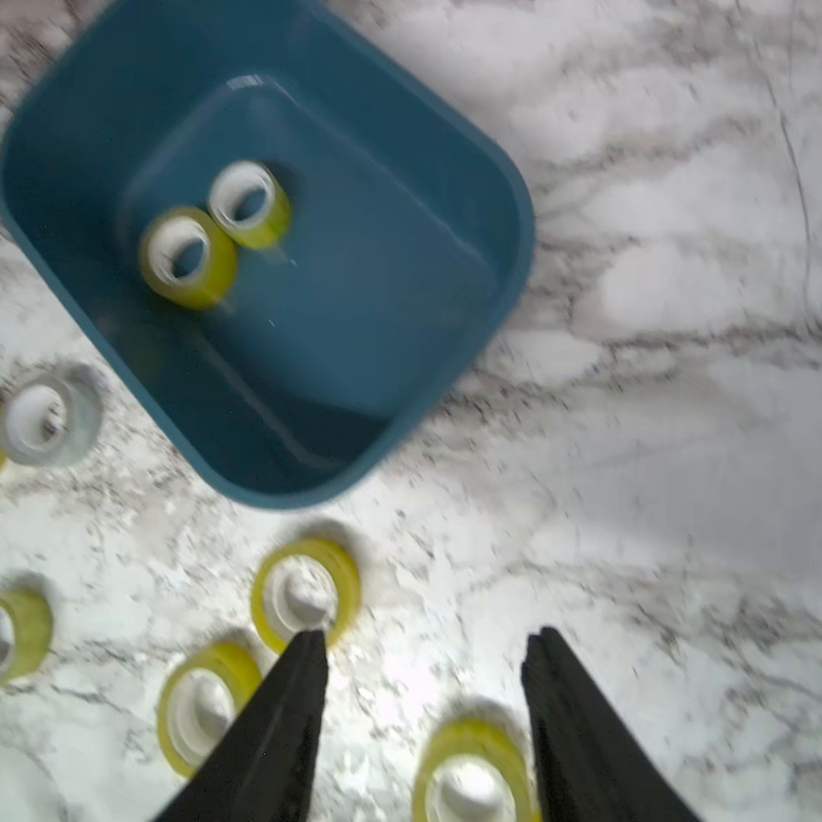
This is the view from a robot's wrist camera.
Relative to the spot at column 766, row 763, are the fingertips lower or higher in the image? higher
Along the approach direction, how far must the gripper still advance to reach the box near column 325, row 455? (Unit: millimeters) 137 mm
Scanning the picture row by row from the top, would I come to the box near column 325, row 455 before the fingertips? yes
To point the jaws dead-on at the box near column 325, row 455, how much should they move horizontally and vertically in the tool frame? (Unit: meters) left 0.054 m; down 0.041 m
